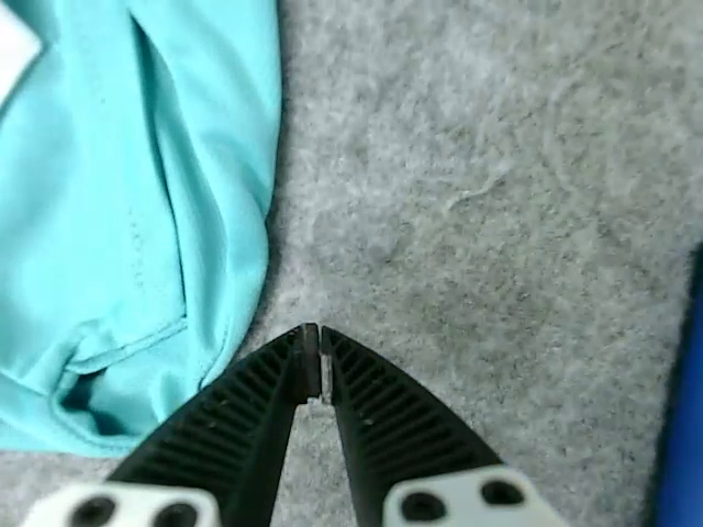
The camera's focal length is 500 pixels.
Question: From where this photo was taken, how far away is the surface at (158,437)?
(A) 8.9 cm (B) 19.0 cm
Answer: (A)

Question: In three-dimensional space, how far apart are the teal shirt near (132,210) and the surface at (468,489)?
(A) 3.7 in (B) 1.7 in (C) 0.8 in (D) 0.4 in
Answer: (A)

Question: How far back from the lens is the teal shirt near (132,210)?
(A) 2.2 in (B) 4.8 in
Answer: (B)

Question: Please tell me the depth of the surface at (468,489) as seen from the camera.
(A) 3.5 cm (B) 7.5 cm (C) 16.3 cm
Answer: (B)

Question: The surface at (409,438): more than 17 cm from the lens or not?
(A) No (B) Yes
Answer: (A)

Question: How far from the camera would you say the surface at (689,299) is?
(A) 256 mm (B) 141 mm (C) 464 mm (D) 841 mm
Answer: (B)

